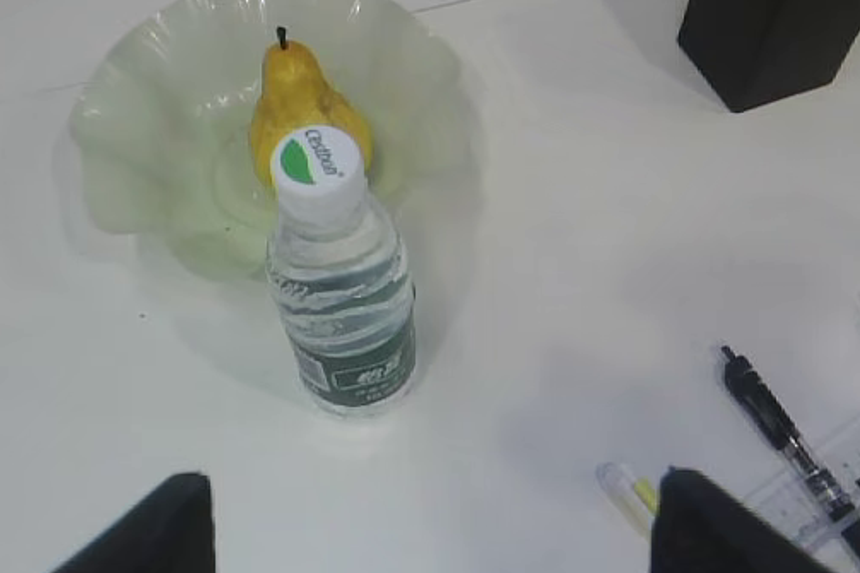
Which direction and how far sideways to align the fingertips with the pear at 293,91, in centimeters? 6.8 centimeters left
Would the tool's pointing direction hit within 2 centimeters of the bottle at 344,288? Nope
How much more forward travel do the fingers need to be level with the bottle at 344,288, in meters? 0.203 meters
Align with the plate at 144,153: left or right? Left
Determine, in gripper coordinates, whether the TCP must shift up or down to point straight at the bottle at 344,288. Down
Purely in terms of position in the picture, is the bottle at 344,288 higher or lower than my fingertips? Higher
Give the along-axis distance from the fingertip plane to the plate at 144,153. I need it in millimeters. 387 millimeters
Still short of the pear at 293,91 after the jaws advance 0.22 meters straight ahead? Yep
